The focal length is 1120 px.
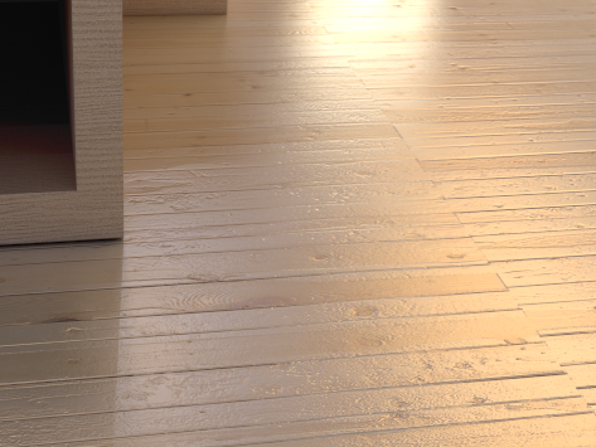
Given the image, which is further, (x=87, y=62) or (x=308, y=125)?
(x=308, y=125)

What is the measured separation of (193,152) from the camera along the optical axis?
1250 millimetres

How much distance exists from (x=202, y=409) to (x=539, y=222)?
46 cm

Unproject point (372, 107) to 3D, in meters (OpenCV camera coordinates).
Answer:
(0.09, -0.15, 1.39)

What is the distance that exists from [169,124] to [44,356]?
46cm

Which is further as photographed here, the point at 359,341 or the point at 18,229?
the point at 18,229

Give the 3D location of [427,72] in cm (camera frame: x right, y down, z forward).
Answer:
(18, -21, 151)

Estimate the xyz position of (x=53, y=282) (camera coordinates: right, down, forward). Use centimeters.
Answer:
(-22, 5, 101)

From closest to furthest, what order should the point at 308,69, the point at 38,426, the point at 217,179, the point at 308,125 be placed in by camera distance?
1. the point at 38,426
2. the point at 217,179
3. the point at 308,125
4. the point at 308,69

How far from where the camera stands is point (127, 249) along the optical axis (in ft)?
3.49

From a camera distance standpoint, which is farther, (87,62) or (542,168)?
(542,168)

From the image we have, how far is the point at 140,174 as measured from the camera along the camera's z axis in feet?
3.93

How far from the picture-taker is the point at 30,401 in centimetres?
86

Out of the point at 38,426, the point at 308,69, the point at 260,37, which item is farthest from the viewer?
the point at 260,37

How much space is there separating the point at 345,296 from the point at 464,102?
49 cm

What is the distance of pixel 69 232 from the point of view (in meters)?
1.06

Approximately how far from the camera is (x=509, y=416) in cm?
89

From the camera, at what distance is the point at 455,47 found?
63.0 inches

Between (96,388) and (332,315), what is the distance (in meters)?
0.22

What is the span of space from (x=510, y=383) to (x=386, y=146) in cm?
44

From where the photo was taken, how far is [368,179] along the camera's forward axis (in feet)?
4.00

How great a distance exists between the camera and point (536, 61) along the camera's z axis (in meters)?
1.57

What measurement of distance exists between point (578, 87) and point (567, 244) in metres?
0.44
